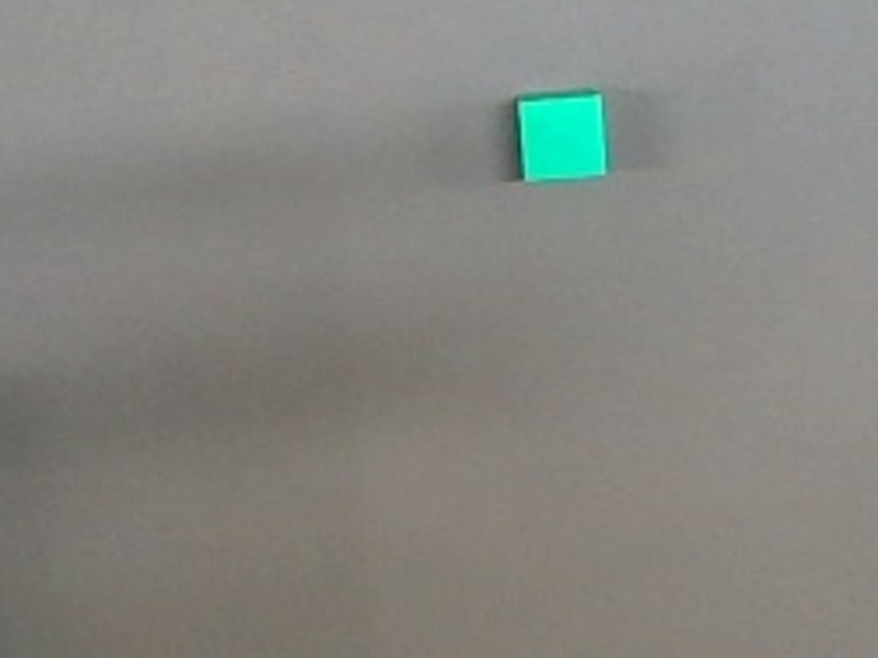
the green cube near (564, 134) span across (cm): 3.8
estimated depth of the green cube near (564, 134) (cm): 59.1
